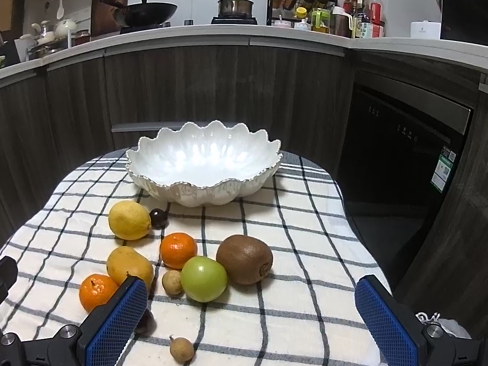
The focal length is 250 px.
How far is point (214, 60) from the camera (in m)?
0.82
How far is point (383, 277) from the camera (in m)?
0.29
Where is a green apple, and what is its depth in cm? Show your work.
Position in the image: (203, 278)
Edge pixels: (182, 269), (224, 290)
Size in pixels = √((224 − 182)² + (290 − 269)²) = 47 px
Actual size ≈ 4.8 cm
Distance from the camera = focal length × actual size / size in pixels = 250 × 4.8 / 47 = 25.5 cm
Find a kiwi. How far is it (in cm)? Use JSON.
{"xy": [245, 259], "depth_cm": 25.8}
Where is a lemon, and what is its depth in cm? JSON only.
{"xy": [129, 220], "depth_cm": 30.3}
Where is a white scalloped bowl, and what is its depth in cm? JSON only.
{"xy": [204, 164], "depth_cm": 52.6}
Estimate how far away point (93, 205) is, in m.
0.39
